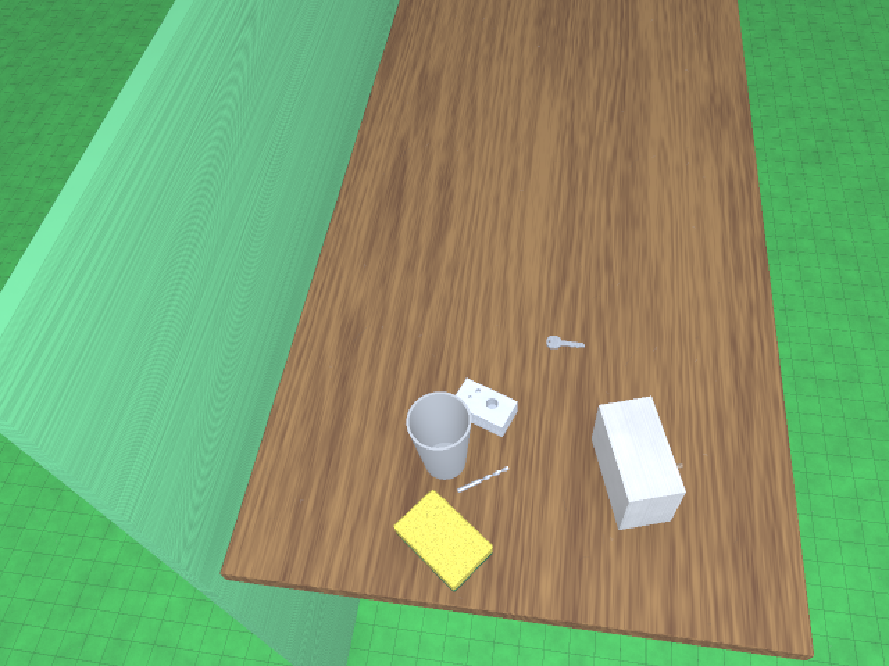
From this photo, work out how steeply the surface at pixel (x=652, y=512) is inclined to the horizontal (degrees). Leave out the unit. 90
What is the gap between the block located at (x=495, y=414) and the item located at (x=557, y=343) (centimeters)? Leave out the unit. 11
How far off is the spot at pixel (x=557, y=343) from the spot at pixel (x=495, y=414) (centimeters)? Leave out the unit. 15
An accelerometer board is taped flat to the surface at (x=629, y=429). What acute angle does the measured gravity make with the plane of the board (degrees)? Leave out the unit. 90
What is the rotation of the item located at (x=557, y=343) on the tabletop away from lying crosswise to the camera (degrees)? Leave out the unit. 11
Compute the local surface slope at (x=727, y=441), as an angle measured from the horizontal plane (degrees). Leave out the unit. 0
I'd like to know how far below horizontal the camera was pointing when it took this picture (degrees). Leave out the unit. 56
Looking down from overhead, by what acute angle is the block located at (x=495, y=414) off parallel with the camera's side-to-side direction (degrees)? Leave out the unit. 30
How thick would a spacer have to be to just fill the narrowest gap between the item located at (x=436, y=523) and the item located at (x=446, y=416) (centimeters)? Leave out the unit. 2
